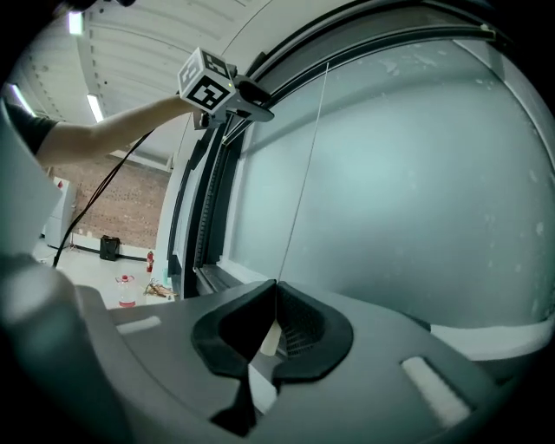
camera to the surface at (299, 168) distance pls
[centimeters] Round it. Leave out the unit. 29
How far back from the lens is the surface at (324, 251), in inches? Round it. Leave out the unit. 8
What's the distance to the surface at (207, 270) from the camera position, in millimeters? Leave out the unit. 426
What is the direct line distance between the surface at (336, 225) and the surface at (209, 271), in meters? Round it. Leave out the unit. 0.44
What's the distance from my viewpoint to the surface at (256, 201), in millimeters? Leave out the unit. 387
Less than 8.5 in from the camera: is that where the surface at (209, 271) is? No
